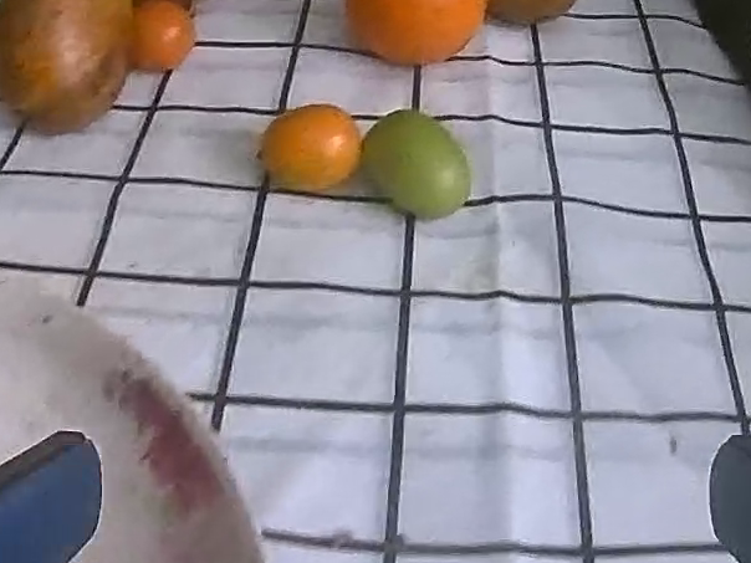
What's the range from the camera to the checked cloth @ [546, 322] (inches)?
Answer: 10.2 inches
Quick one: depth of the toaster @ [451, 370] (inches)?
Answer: I don't see any toaster in this image.
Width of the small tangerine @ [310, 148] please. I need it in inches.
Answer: 1.3 inches
